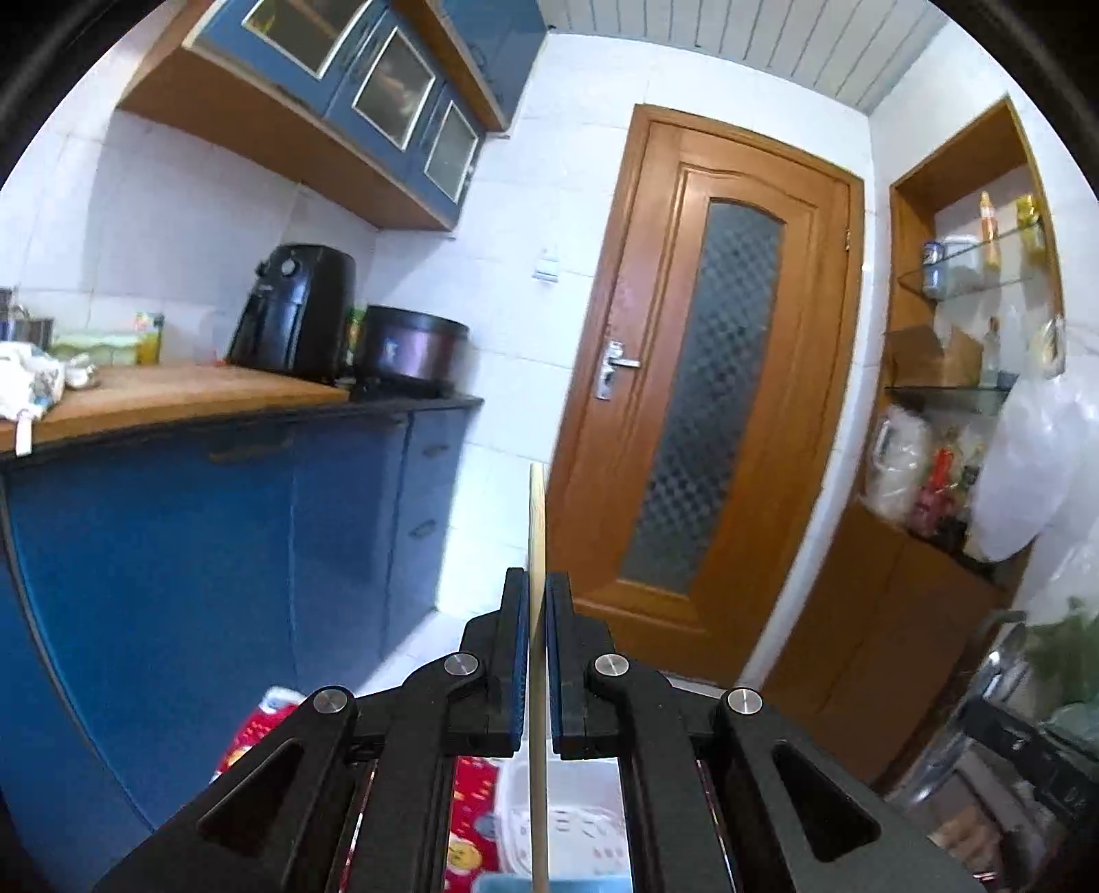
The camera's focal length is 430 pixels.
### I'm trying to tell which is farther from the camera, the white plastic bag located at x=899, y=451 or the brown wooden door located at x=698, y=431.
brown wooden door

